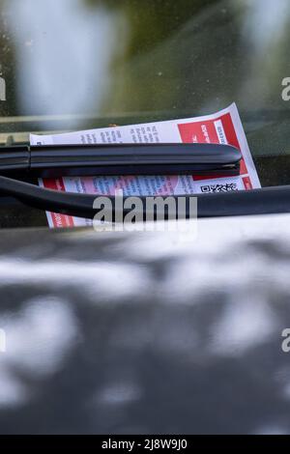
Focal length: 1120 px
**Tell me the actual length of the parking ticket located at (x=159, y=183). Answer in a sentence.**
The longest side of the parking ticket located at (x=159, y=183) is approximately 195mm.

